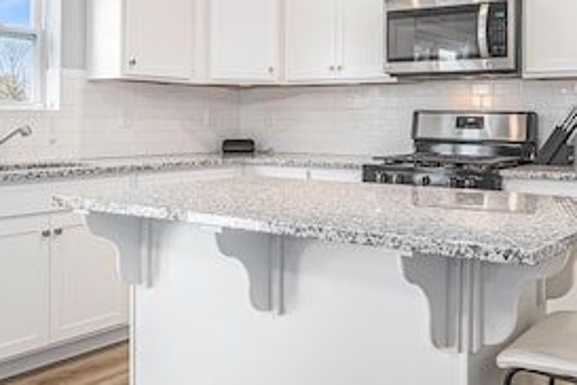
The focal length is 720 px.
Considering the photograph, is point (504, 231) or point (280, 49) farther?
point (280, 49)

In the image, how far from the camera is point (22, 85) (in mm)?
4197

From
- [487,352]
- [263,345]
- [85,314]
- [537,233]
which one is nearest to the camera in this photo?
[537,233]

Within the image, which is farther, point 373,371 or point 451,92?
point 451,92

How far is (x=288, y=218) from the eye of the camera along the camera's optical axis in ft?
5.49

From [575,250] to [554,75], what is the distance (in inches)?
89.5

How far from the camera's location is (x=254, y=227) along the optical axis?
5.52 ft

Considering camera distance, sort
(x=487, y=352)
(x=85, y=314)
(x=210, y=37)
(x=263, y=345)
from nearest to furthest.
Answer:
1. (x=487, y=352)
2. (x=263, y=345)
3. (x=85, y=314)
4. (x=210, y=37)

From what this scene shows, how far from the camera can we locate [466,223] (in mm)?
1611

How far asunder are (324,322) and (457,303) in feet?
1.43

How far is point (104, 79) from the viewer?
14.2ft

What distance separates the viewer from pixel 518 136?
13.1ft

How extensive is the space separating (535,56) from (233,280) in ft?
7.58

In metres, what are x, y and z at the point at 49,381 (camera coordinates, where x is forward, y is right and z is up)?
(3.51, -1.07, -0.84)

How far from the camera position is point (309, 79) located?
4660mm

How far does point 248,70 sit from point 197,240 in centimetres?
255

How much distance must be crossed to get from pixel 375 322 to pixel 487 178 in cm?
180

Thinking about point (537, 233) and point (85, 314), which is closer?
point (537, 233)

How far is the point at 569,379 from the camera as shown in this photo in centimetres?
163

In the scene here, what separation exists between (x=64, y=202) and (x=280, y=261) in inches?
25.0

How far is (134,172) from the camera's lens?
388 centimetres

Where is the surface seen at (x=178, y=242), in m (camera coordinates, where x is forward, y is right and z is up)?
(2.36, -0.34, -0.15)

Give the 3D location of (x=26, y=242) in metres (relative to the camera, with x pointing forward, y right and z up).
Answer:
(3.48, -1.19, -0.21)
